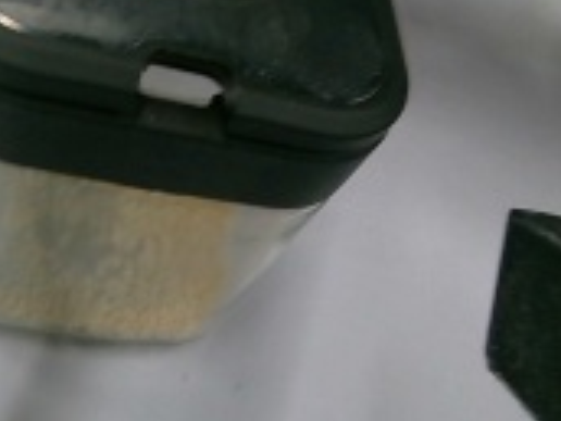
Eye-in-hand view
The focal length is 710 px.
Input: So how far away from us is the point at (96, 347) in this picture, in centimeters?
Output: 16.1 centimeters
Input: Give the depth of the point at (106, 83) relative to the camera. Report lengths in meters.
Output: 0.096 meters
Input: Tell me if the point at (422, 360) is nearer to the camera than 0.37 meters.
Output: yes
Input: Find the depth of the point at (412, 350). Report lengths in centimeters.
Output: 19.9 centimeters
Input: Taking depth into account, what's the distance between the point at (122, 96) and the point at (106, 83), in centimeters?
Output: 0.3 centimeters
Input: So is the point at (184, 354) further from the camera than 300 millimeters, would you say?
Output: no
